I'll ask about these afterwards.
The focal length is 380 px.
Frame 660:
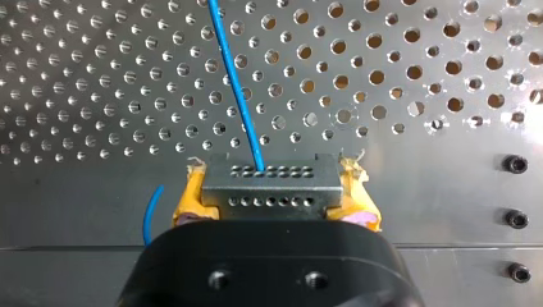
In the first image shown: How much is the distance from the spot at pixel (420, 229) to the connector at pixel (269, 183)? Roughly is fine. approx. 14 centimetres
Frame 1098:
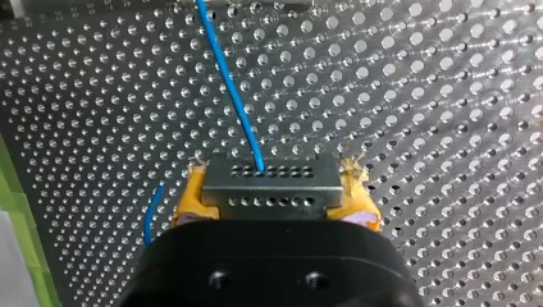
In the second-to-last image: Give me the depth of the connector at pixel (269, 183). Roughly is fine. approx. 11 centimetres
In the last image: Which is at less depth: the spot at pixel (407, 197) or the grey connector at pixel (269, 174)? the grey connector at pixel (269, 174)
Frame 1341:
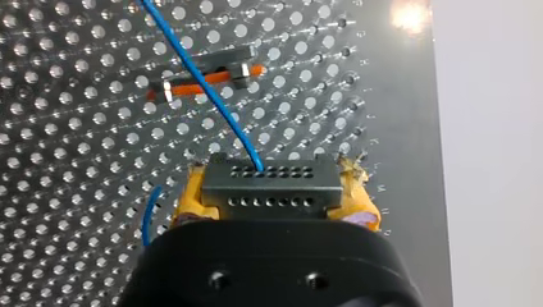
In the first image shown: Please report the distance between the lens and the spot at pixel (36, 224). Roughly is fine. approx. 30 centimetres
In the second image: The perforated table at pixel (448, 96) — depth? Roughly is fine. approx. 29 centimetres
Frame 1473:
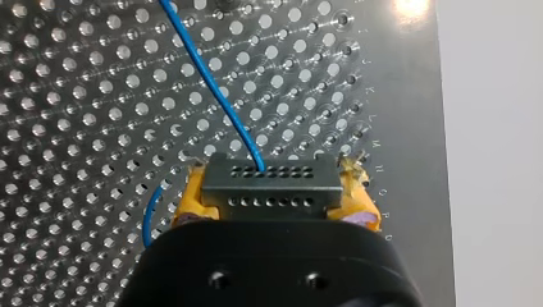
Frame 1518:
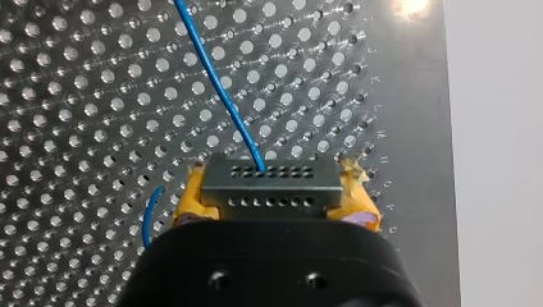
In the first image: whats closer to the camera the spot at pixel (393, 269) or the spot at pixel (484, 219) the spot at pixel (393, 269)
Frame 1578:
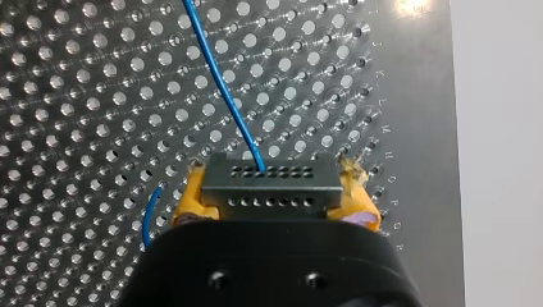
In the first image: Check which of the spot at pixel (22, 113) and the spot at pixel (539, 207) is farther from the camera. the spot at pixel (22, 113)
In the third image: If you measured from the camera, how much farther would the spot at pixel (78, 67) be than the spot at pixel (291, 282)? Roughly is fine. approx. 21 centimetres
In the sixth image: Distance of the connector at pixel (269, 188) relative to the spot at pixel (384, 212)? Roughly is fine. approx. 21 centimetres
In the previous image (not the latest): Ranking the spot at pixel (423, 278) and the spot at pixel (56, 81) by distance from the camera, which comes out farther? the spot at pixel (423, 278)
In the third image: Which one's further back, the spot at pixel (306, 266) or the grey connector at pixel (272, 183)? the grey connector at pixel (272, 183)
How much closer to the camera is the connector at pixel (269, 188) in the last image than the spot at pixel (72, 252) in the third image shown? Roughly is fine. 21 centimetres
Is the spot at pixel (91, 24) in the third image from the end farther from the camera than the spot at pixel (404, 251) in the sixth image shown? nope
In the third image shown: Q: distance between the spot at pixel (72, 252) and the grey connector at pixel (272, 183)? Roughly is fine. approx. 28 centimetres
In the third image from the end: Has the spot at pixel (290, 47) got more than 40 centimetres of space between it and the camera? nope
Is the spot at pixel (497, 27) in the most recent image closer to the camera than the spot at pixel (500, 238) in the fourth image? yep
